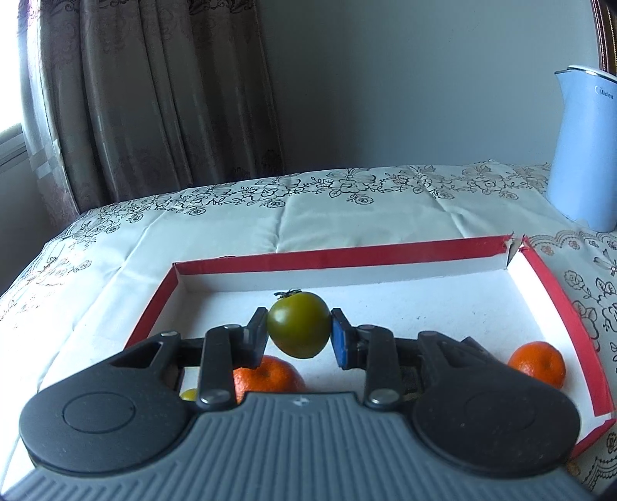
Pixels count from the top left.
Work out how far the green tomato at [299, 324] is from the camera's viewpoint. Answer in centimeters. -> 12.7 cm or so.
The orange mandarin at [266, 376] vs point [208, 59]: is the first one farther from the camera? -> No
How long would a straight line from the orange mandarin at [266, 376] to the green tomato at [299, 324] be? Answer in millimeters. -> The distance is about 39 mm.
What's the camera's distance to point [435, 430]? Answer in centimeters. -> Somewhere near 4.7 cm.
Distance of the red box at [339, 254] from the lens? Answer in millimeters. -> Close to 232 mm.
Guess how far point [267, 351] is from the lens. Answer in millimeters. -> Roughly 195 mm from the viewpoint.
